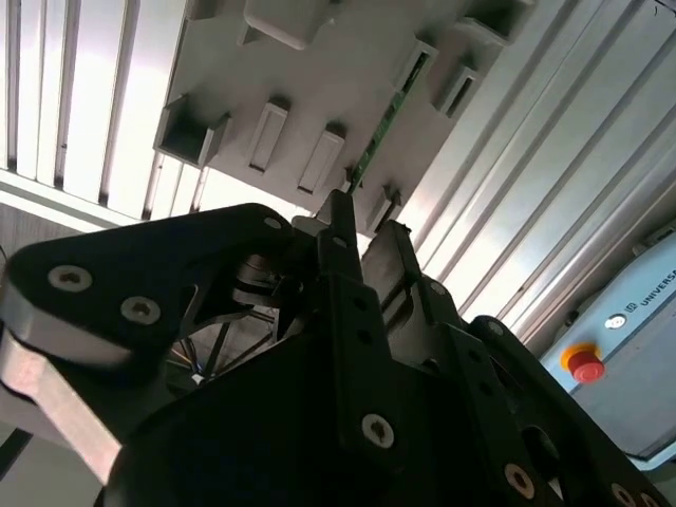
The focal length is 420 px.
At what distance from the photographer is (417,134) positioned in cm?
32.7

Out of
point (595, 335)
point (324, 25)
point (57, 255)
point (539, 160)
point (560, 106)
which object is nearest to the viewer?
point (57, 255)

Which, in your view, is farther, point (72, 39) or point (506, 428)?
point (72, 39)

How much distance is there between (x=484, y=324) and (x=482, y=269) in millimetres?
294

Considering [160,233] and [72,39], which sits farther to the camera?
[72,39]

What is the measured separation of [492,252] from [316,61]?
230 millimetres

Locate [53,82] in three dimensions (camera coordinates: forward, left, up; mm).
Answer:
(324, 222, 131)

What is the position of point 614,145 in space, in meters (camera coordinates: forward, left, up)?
(0.331, -0.222, 0.084)

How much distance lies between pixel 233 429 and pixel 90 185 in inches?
14.88

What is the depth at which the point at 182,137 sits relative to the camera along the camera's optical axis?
31.8 cm

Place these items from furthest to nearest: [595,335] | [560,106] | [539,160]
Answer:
[595,335], [539,160], [560,106]

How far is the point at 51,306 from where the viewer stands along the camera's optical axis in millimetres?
66

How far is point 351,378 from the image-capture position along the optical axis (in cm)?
7.3

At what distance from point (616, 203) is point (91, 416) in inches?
16.14

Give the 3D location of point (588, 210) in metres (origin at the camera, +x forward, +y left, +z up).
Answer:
(0.362, -0.220, 0.035)

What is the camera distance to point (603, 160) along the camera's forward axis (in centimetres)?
33.7

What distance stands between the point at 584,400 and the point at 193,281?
0.483m

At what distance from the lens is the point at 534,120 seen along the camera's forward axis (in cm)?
32.4

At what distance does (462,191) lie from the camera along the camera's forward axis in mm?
359

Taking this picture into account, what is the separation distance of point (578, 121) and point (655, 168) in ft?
0.269

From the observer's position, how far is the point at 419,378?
91 millimetres

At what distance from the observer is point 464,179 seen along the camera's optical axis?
0.352m

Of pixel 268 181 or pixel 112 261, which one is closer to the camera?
pixel 112 261
